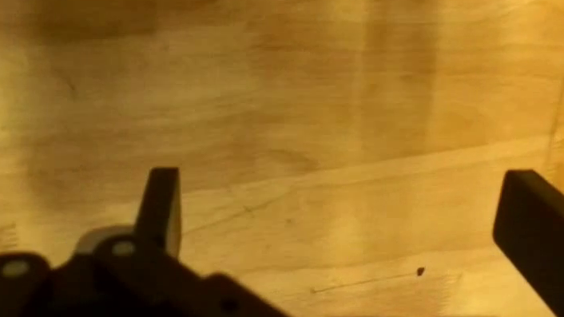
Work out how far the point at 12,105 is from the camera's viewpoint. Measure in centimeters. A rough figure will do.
22 centimeters
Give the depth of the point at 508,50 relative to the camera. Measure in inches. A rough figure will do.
10 inches
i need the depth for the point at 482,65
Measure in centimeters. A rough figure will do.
26 centimeters
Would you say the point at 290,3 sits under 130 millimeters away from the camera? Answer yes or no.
No
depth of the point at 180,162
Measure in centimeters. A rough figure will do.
25 centimeters
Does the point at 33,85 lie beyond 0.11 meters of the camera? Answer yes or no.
Yes
